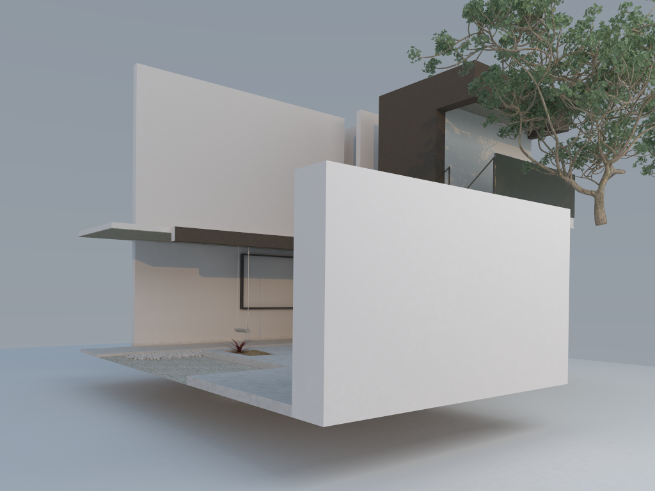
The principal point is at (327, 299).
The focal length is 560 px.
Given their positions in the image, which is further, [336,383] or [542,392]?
[542,392]

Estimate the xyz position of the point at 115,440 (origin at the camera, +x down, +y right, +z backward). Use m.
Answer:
(1.73, -2.59, -6.91)

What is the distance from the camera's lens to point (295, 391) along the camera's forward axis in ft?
17.5

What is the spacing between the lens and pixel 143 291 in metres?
11.7

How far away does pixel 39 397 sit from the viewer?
9.63m

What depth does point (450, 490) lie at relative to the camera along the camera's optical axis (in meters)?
5.26

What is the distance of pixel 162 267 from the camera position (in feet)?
39.2

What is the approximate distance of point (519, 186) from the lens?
11.9 metres

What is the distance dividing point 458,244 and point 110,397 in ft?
21.7

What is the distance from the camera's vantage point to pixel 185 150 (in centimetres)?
1223

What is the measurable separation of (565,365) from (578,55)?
466cm

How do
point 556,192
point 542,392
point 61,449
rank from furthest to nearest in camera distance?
point 556,192
point 542,392
point 61,449

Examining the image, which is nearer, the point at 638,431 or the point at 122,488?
the point at 122,488

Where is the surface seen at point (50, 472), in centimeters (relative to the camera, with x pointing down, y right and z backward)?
(174, -277, -565)

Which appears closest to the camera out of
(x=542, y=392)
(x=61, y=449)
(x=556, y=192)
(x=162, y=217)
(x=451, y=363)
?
(x=451, y=363)

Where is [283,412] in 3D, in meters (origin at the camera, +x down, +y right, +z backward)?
(1.11, -0.43, -5.49)

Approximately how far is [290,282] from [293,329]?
8679 millimetres

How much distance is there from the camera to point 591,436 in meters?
7.33

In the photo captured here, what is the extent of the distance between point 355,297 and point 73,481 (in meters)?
3.22

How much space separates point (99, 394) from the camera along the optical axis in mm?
9991

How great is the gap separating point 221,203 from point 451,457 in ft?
27.7

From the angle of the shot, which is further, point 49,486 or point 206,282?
point 206,282

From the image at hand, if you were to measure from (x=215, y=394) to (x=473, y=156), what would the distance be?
7.72m
